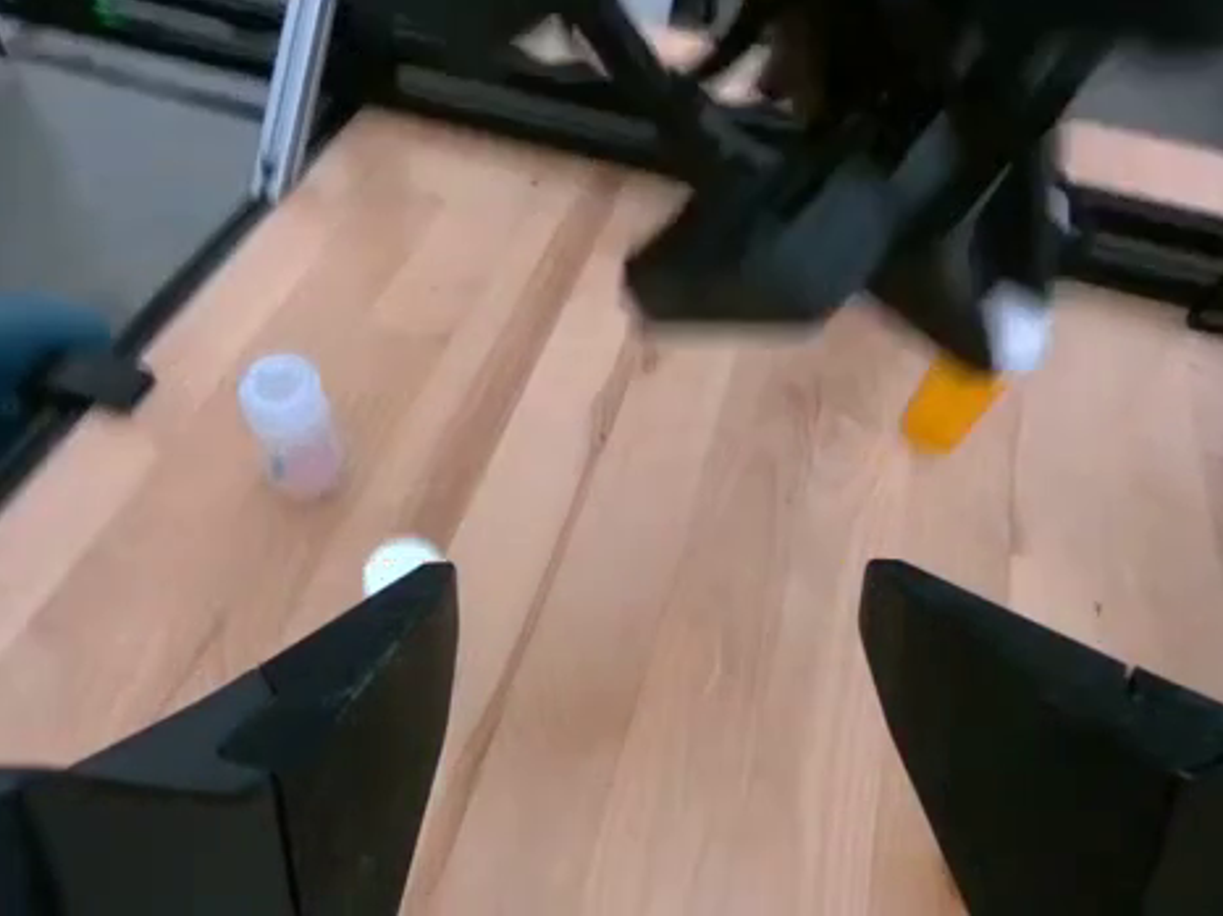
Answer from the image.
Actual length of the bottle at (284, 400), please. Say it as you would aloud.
six centimetres

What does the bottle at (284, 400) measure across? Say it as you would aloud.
three centimetres

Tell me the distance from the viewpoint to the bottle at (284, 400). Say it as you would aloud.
thirty-three centimetres

